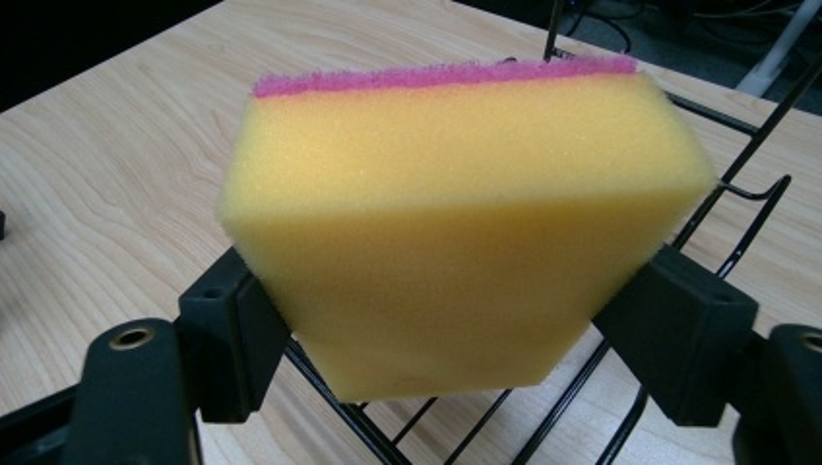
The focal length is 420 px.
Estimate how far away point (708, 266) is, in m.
0.212
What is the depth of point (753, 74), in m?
1.266
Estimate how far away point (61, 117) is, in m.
0.337
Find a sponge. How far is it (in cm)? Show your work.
Pixel: (454, 198)
Opposite edges: (235, 243), (684, 214)
Apparent size = sqrt((684 - 235)^2 + (243 - 214)^2) = 450 px
Actual size ≈ 5.9 cm
Distance from the camera = focal length * actual size / apparent size = 420 * 5.9 / 450 = 5.5 cm
